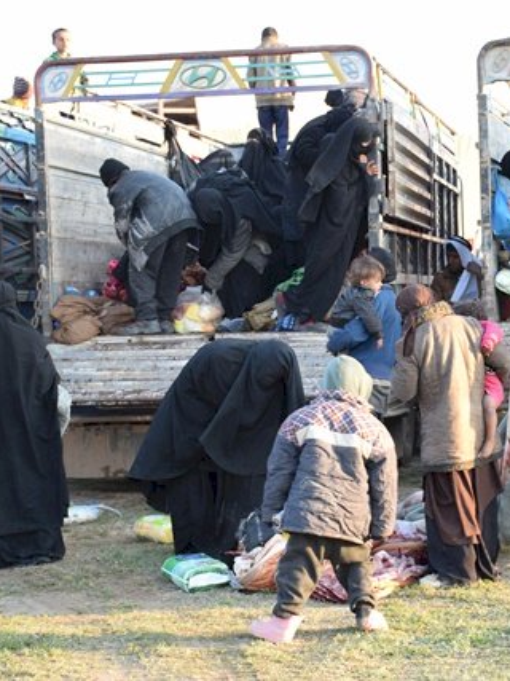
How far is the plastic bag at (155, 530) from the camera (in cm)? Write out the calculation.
Opposite edges: (133, 529), (172, 529)
True span ≈ 20.7 cm
Apparent span = 172 − 133 = 39 px
Focal length ≈ 1300 px
Depth = focal length × true span / apparent span = 1300 × 20.7 / 39 = 690.0 cm
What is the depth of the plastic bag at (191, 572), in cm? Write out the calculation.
Opposite edges: (162, 574), (230, 569)
True span ≈ 30.2 cm
Apparent span = √((230 − 162)² + (574 − 569)²) = 68 px
Depth = focal length × true span / apparent span = 1300 × 30.2 / 68 = 577.4 cm
